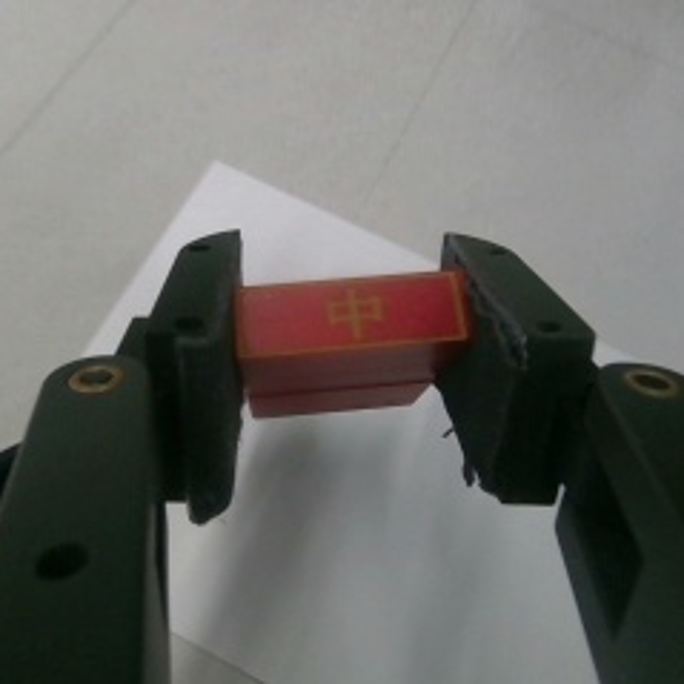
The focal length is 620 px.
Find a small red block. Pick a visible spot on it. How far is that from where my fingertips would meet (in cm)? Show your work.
Where the fingertips would meet: pixel (325, 316), depth ≈ 10.8 cm
Small red block: pixel (350, 336), depth ≈ 7.7 cm
Forward = object depth - fingertip depth = 7.7 - 10.8 = -3.1 cm
Right of the fingertips ≈ 0.2 cm
Down from the fingertips ≈ 0.4 cm
Total distance = sqrt(forward^2 + right^2 + down^2) = sqrt((-3.1)^2 + 0.2^2 + 0.4^2) = 3.1 cm
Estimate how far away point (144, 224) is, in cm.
16.0
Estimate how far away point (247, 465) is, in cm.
14.0
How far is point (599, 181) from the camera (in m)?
0.178
